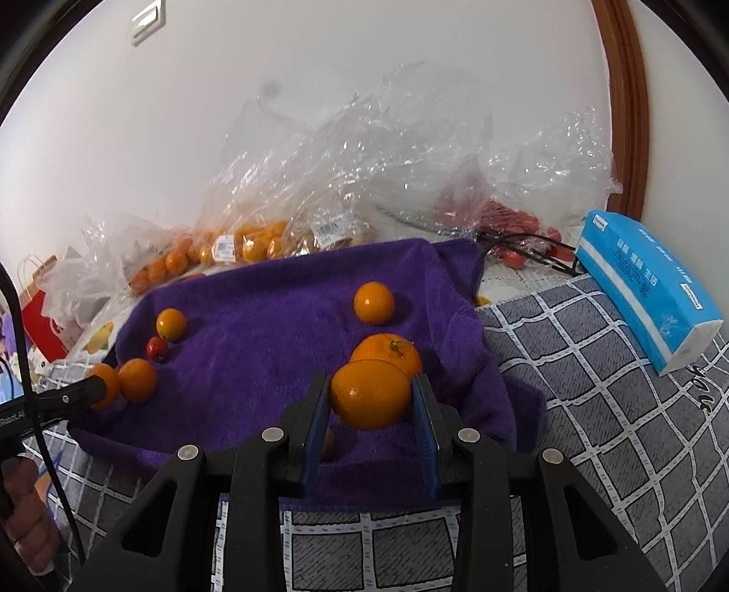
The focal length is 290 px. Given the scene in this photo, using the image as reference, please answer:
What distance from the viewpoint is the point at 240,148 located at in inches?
12.48

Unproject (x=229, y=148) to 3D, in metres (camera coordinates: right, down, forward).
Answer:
(-0.182, -0.199, 0.315)

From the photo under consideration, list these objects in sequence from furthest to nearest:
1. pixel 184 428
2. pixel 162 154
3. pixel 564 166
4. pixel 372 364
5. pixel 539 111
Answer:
pixel 162 154 → pixel 539 111 → pixel 564 166 → pixel 184 428 → pixel 372 364

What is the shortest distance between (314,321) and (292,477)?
181 mm

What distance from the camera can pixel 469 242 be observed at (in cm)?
27.2

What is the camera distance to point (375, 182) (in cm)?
27.4

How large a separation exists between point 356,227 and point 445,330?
0.566 ft

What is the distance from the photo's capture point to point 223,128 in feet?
1.167

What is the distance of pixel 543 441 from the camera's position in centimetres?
12.0

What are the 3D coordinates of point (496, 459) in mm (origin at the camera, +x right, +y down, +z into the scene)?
(35, 43, 61)

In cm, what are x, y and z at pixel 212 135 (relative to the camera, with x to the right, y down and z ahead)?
(-24.7, -26.4, 36.1)

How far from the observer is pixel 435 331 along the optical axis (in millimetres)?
189

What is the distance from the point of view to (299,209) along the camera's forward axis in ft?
1.162

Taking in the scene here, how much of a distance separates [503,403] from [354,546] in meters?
0.103

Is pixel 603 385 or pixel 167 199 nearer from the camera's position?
pixel 603 385

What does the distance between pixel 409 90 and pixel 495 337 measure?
0.195 meters

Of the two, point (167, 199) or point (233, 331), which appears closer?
point (233, 331)

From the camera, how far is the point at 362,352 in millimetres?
156

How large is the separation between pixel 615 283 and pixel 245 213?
43.5 centimetres

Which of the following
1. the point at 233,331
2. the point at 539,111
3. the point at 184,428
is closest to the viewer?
the point at 184,428

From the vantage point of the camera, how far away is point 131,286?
341 millimetres

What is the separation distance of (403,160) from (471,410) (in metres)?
0.225
